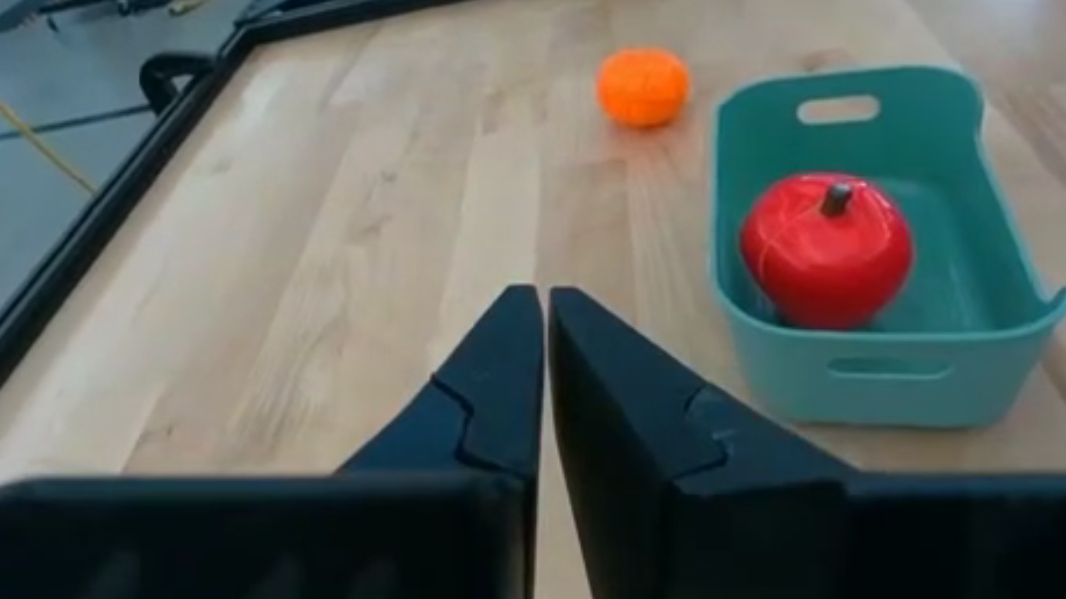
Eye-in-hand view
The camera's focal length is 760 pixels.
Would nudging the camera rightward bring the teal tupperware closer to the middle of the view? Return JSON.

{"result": "yes"}

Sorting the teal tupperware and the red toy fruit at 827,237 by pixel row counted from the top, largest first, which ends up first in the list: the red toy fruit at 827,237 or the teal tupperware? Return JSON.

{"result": "the teal tupperware"}

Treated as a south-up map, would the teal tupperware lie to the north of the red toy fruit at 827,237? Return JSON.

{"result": "yes"}

